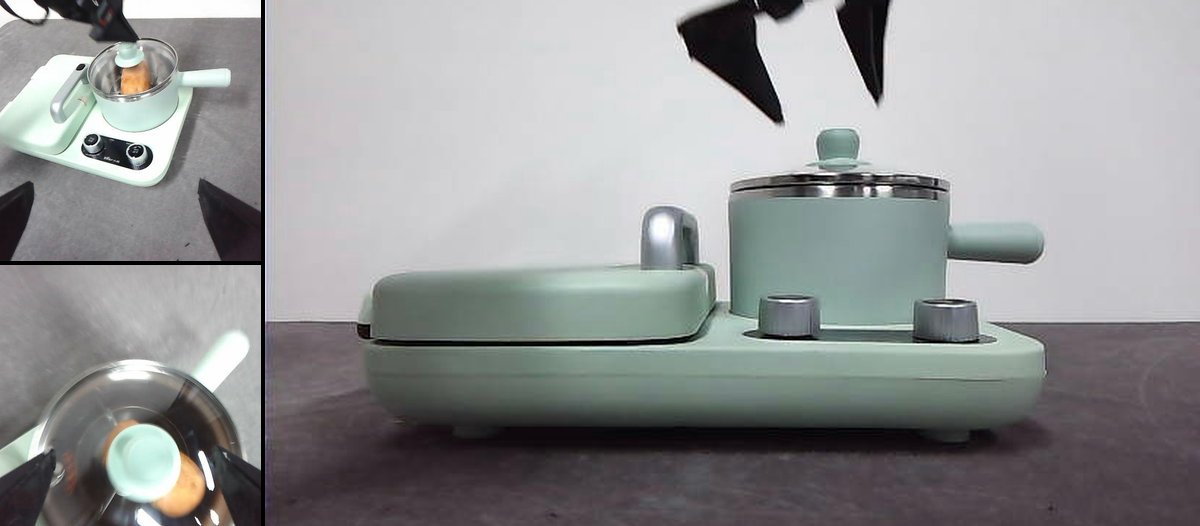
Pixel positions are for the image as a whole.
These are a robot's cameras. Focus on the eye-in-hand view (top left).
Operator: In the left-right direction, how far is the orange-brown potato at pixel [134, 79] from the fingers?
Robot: 3.1cm to the right
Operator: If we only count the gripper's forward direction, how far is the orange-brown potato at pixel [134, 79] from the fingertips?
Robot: 30.7cm
